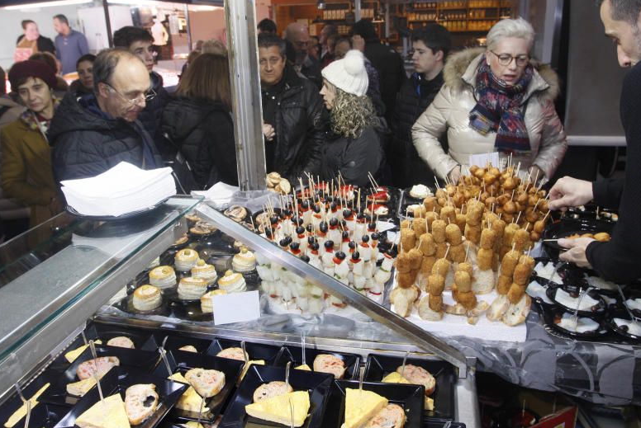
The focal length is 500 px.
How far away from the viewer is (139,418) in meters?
1.65

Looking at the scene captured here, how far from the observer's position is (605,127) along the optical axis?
5.77 metres

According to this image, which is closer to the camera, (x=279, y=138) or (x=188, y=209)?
(x=188, y=209)

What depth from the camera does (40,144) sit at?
418 centimetres

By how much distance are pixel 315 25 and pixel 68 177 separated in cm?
1441

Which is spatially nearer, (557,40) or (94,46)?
(557,40)

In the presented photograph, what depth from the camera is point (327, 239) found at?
105 inches

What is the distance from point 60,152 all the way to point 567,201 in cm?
281

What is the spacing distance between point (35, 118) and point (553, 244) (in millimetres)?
4146

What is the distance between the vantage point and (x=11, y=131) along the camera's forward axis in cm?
413

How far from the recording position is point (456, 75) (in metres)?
3.66

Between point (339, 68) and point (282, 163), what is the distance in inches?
37.1

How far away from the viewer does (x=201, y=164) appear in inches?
160

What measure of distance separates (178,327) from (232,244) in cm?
74

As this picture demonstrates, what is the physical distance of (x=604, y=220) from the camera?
300cm

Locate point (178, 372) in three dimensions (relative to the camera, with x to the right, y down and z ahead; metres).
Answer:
(-0.54, 0.60, 1.91)

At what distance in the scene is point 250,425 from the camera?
169 centimetres

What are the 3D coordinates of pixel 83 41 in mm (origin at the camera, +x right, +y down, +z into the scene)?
(-3615, -2630, 7410)

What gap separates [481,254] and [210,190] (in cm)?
192

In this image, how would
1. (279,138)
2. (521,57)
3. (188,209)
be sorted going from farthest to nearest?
(279,138) → (521,57) → (188,209)

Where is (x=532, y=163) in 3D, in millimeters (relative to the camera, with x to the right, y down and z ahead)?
(1550, -372, 3632)

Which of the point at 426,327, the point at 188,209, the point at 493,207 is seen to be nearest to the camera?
the point at 188,209
